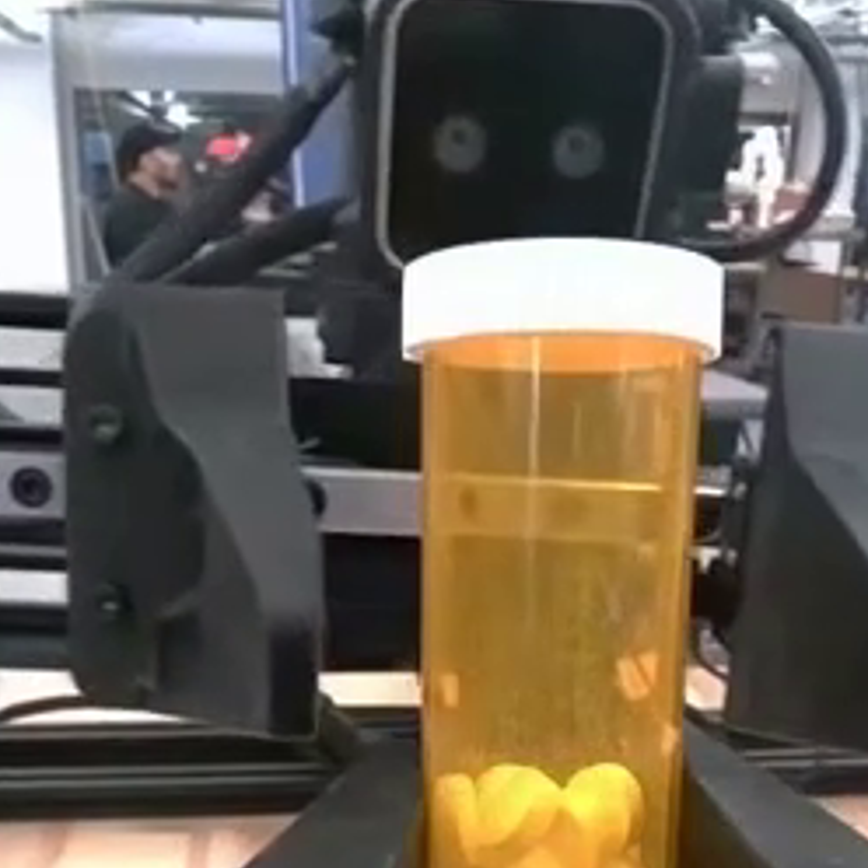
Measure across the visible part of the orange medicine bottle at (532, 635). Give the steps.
Actual span ≈ 2.1 cm
Edges: (425, 635), (684, 635)
Apparent span = 684 − 425 = 259 px
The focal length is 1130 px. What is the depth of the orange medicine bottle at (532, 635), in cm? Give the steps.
Depth = focal length × actual span ÷ apparent span = 1130 × 2.1 ÷ 259 = 9.2 cm
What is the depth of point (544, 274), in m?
0.088
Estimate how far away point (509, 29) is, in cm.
16.5
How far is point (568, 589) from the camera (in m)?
0.090
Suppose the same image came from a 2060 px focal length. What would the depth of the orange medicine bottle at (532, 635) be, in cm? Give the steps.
Depth = focal length × actual span ÷ apparent span = 2060 × 2.1 ÷ 259 = 16.7 cm
